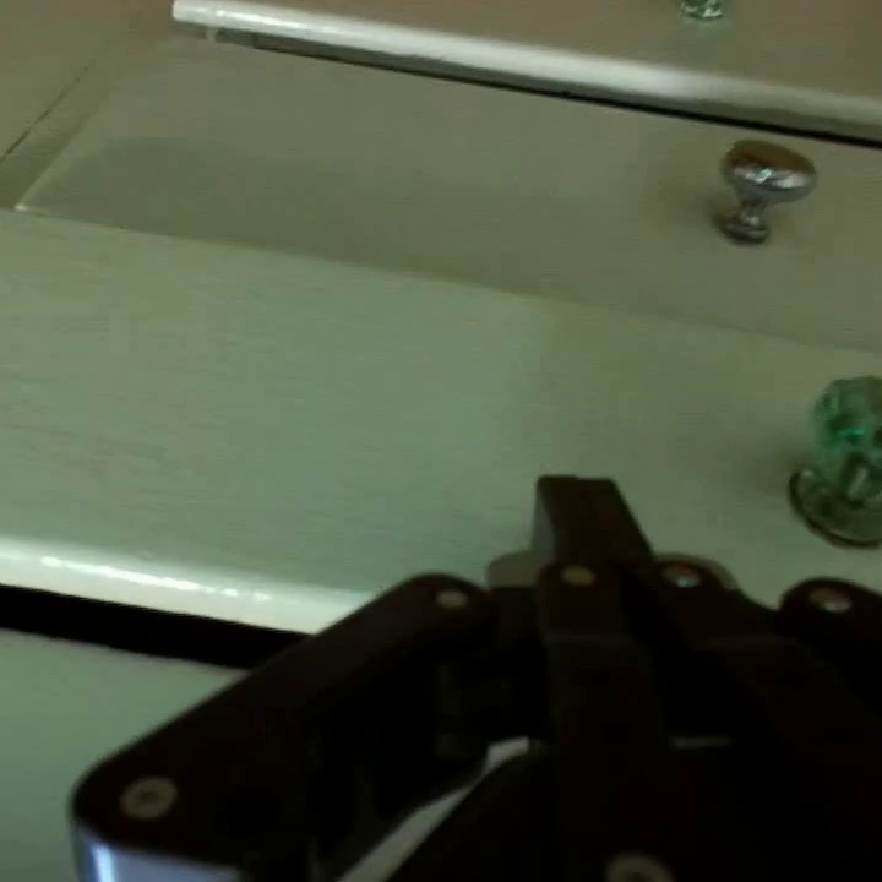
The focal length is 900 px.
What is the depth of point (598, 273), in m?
0.282
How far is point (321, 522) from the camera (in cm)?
17.3
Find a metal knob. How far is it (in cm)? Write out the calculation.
Location: (765, 183)
Edges: (766, 239), (768, 143)
Size in pixels = √((768 - 766)² + (239 - 143)²) = 96 px
Actual size ≈ 3.1 cm
Depth = focal length · actual size / size in pixels = 900 · 3.1 / 96 = 29.1 cm
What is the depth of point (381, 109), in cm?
34.4
